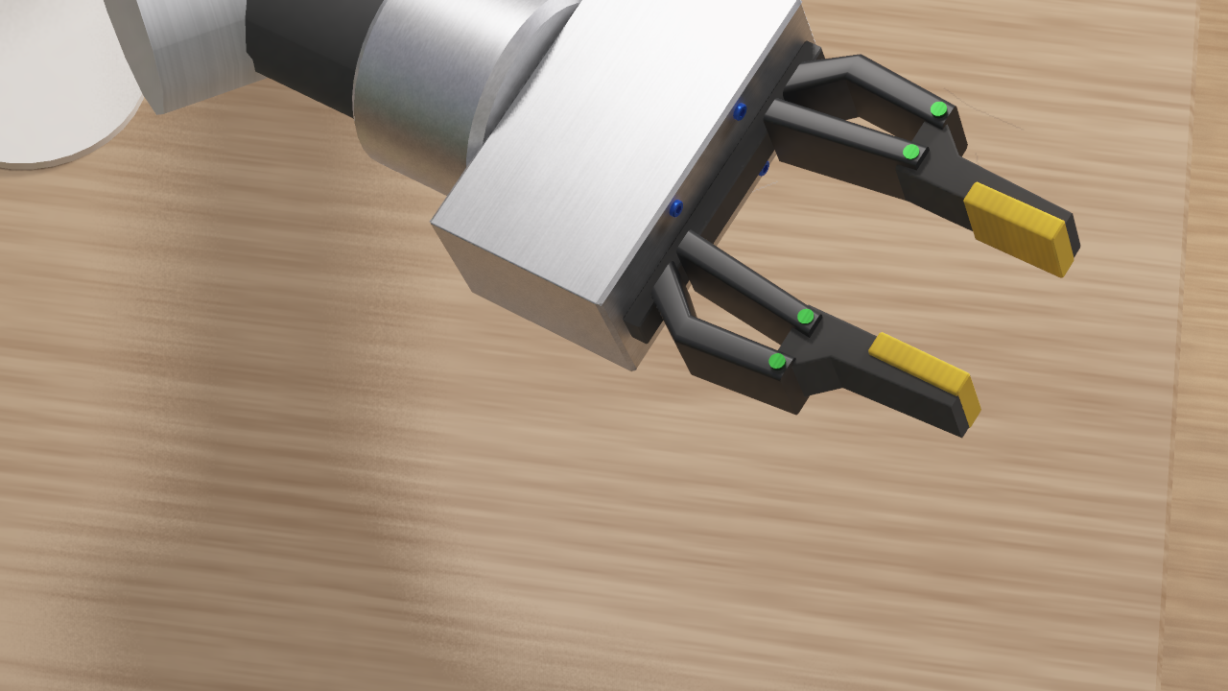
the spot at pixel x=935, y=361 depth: 0.91 m.
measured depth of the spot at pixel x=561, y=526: 1.21 m.
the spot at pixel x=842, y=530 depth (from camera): 1.21 m.
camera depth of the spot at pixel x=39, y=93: 1.31 m.
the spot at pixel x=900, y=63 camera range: 1.33 m.
